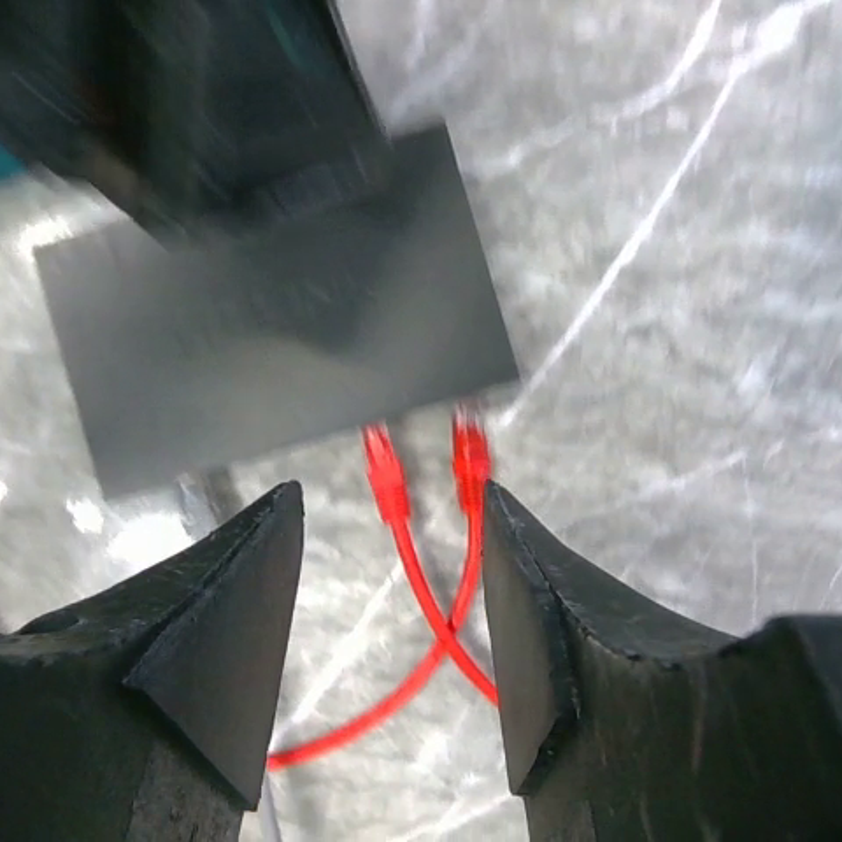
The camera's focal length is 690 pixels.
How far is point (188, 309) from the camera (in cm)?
25.0
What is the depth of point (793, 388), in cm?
27.1
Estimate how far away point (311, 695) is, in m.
0.276
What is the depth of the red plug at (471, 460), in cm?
26.9
